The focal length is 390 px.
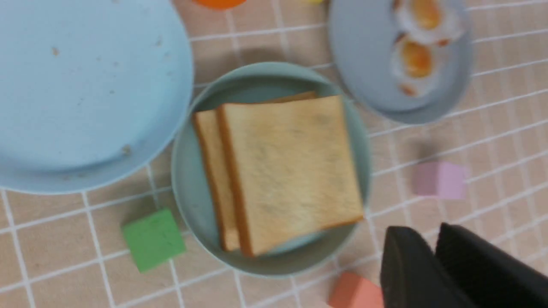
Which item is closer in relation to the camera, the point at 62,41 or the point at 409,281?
the point at 409,281

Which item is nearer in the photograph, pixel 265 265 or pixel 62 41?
pixel 62 41

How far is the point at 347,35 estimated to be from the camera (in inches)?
15.38

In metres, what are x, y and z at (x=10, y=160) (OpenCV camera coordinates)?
(-0.184, 0.001, 0.269)

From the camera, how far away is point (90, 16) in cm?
29.8

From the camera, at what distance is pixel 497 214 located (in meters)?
0.460

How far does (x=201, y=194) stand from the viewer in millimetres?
320

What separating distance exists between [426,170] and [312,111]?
15.8cm

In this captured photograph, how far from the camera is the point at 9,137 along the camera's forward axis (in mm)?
273

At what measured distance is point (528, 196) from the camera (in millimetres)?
484

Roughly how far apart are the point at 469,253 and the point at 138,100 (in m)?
0.272

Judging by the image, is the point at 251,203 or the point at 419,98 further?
the point at 419,98

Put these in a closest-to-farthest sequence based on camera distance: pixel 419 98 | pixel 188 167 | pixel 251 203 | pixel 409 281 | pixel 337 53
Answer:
pixel 409 281 → pixel 251 203 → pixel 188 167 → pixel 337 53 → pixel 419 98

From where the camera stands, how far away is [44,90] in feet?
0.931

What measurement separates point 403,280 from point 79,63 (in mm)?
289

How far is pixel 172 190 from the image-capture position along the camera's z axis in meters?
0.316

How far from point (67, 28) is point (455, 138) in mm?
400

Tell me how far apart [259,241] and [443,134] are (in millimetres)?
267

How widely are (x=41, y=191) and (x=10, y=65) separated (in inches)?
3.74

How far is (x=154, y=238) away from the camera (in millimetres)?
276

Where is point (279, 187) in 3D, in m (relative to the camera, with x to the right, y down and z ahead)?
(0.002, 0.022, 0.301)

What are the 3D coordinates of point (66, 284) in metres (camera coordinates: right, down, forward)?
(-0.152, 0.091, 0.282)

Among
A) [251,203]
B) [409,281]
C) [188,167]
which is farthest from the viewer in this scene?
[188,167]
